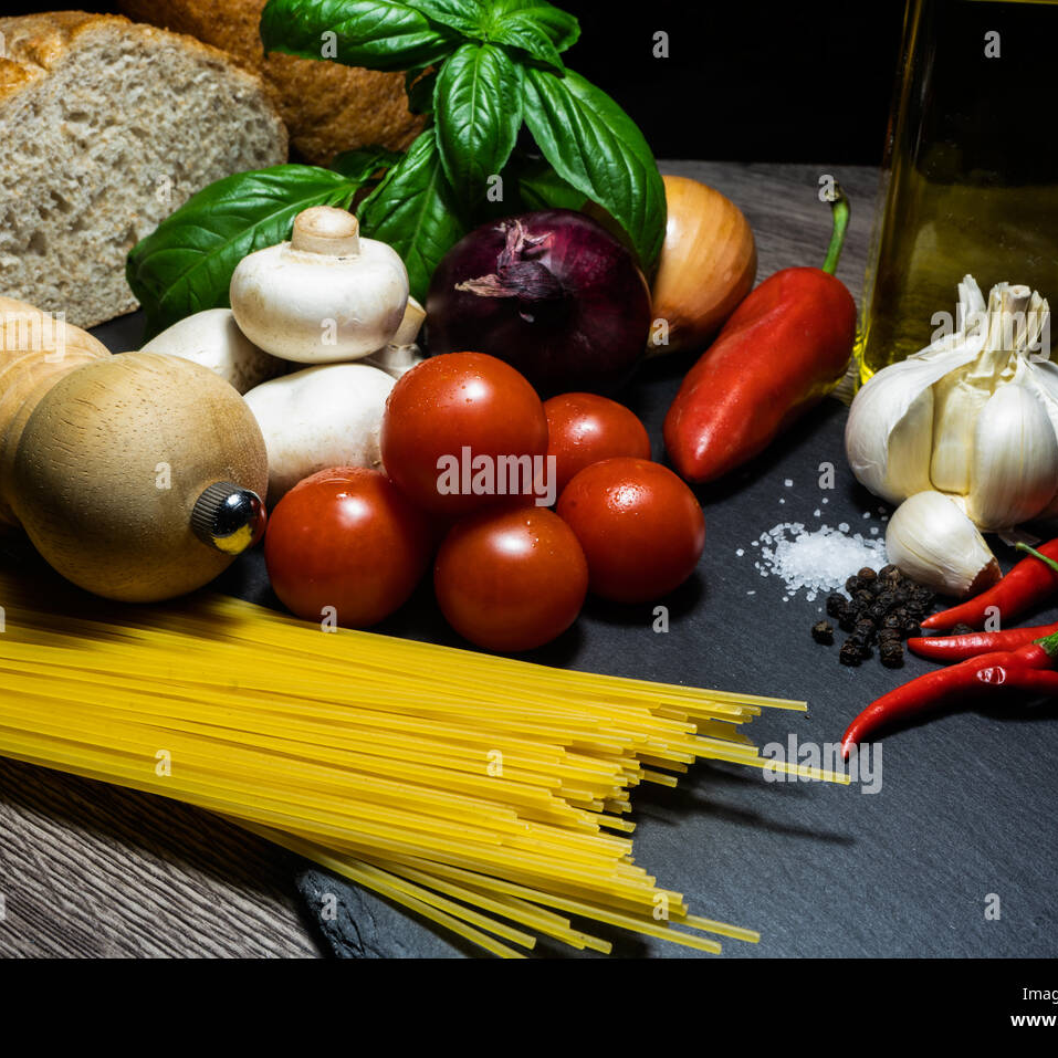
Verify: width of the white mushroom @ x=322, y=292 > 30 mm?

Yes

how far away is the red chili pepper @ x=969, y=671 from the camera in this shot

The depth of the red chili pepper @ x=969, y=671 is 391 mm.

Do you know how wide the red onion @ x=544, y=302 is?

The real-world width of the red onion @ x=544, y=302 is close to 60 mm.

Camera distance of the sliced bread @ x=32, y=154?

In camera coordinates, the sliced bread @ x=32, y=154 has a depth of 513 mm.

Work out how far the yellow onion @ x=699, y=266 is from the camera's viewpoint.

The photo places the yellow onion @ x=699, y=266 at a depth of 505 mm.

